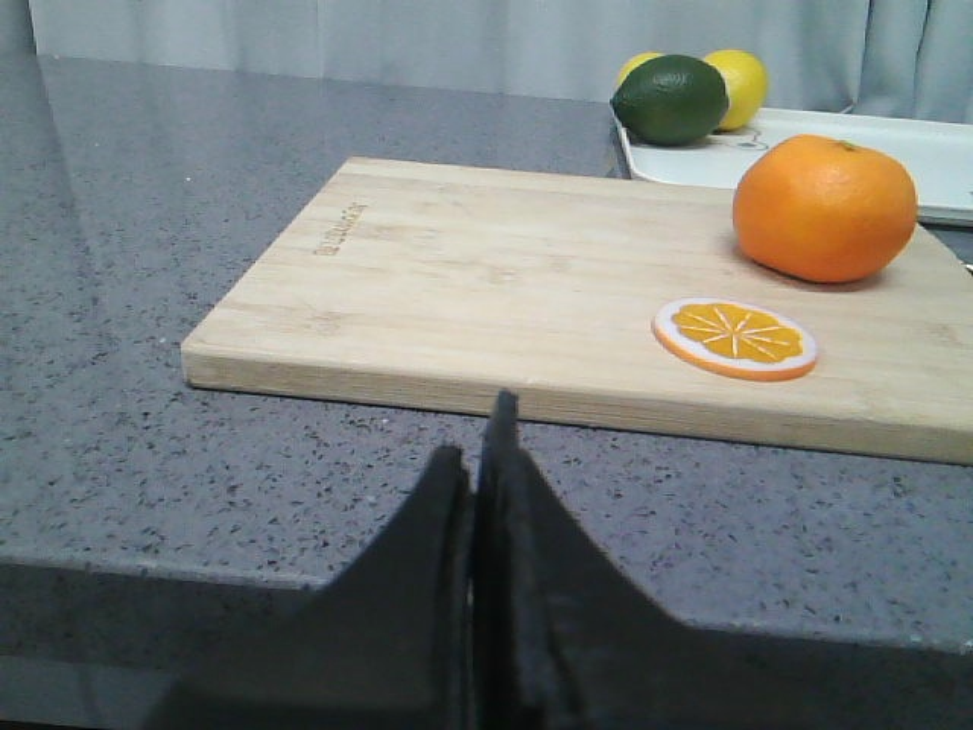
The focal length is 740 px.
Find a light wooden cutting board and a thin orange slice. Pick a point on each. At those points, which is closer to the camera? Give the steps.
Light wooden cutting board: at (423, 285), depth ≈ 30.6 cm
Thin orange slice: at (732, 338), depth ≈ 27.3 cm
Depths: 27.3 < 30.6
Closer: thin orange slice
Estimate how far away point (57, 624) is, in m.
0.195
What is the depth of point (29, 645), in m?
0.198
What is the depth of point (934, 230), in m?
0.459
